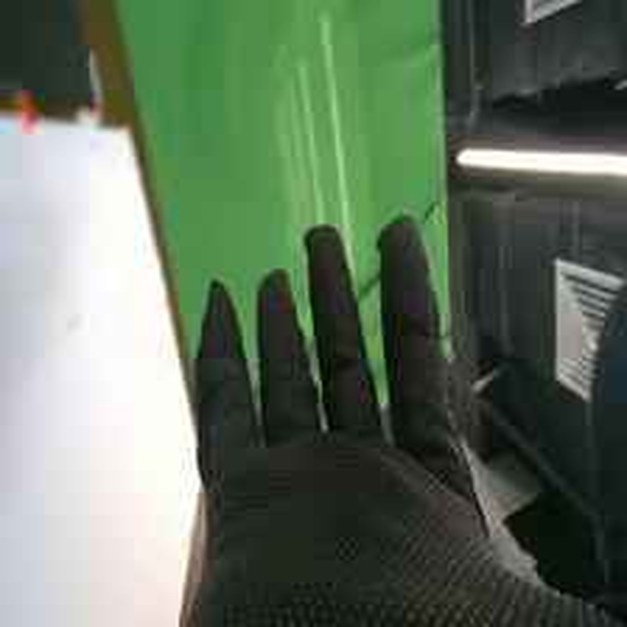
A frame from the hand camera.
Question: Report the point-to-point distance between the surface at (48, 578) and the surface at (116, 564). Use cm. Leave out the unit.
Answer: 7.1

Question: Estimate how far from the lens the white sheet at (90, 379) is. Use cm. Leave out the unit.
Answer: 26.6

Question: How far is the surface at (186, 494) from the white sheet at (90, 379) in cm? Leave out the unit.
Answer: 19.9

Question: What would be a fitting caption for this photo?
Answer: Black-gloved hand against a green panel

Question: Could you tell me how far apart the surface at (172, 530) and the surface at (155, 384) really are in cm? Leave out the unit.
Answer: 10.0

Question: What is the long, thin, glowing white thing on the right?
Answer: A strip light

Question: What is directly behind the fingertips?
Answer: A shiny green surface is behind the fingertips.

